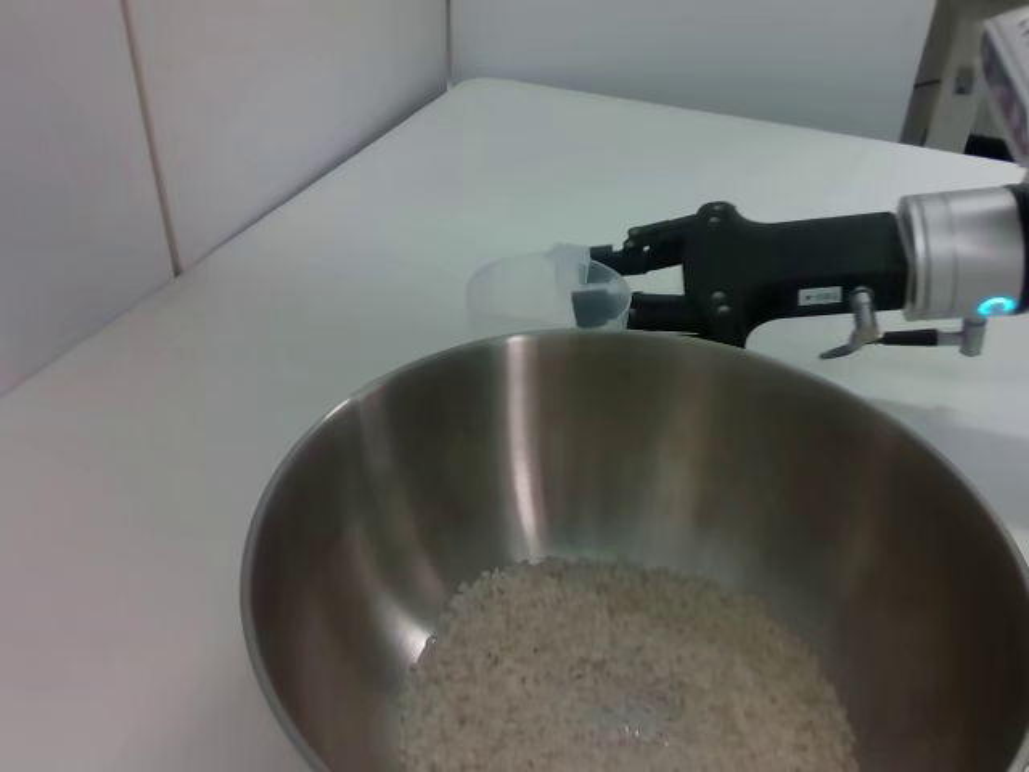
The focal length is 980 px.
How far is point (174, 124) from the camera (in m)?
0.541
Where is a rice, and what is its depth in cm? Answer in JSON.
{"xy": [563, 666], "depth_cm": 35.3}
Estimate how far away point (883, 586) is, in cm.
33.1
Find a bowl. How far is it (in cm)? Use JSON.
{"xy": [705, 459], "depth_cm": 38.0}
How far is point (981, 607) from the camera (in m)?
0.288
